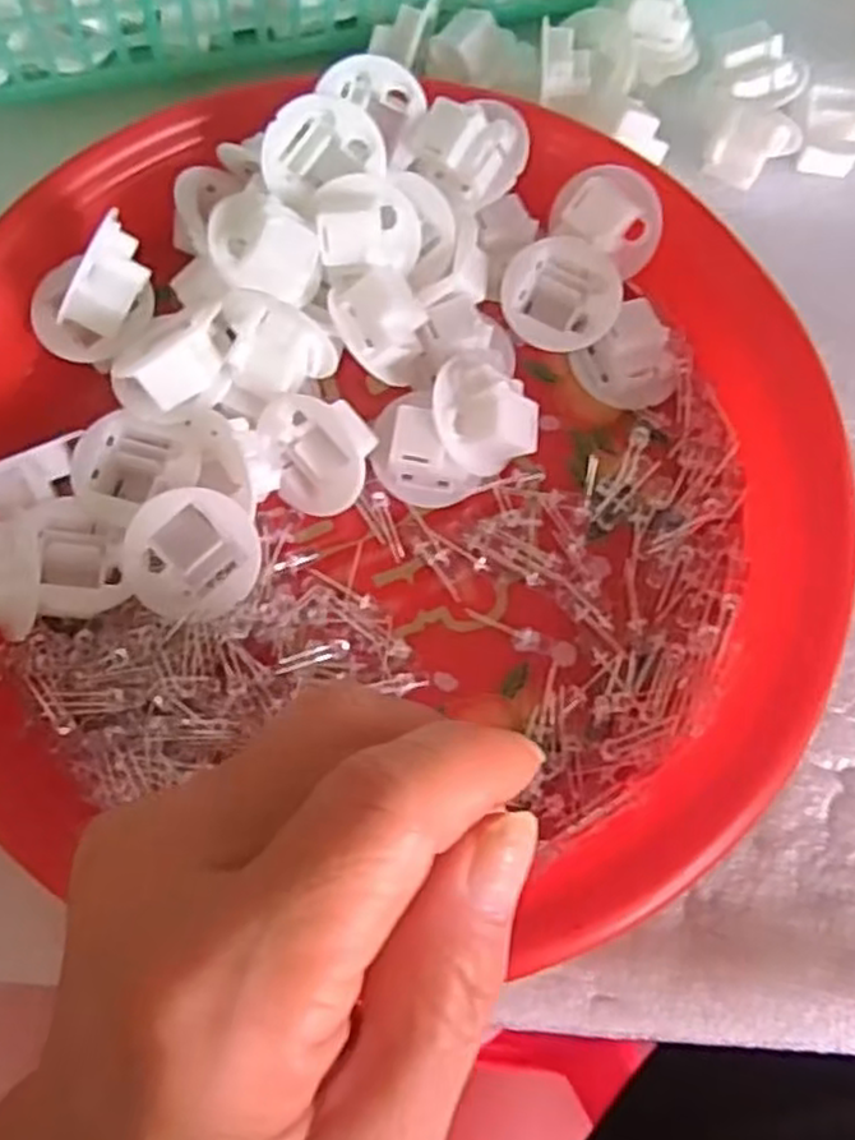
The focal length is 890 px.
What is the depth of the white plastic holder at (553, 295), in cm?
25.3
